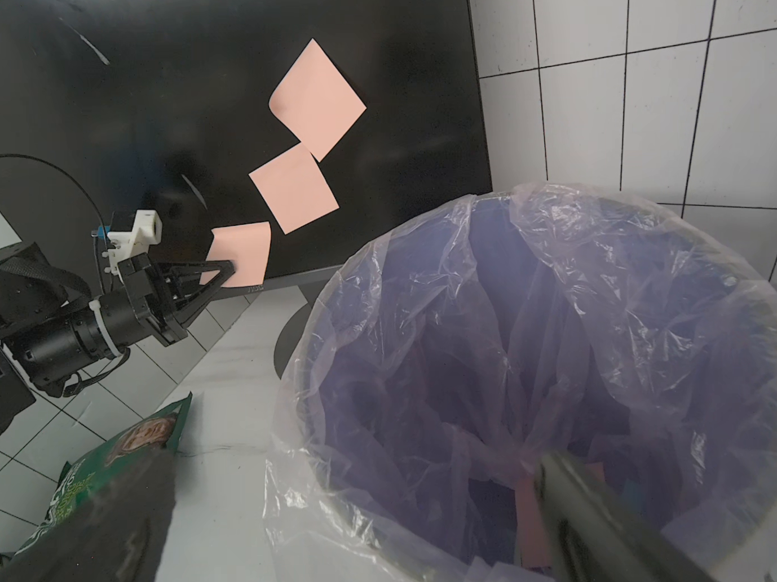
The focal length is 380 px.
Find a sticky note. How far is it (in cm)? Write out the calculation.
Location: (243, 250)
Endpoints: (207, 257), (269, 253)
Span in the image = √((269 − 207)² + (257 − 253)²) = 62 px
Physical span ≈ 7.3 cm
Depth = focal length × physical span ÷ span in the image = 380 × 7.3 ÷ 62 = 44.7 cm
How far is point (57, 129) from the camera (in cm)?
43.9
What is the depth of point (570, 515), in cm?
8.2
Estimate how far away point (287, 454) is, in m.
0.202
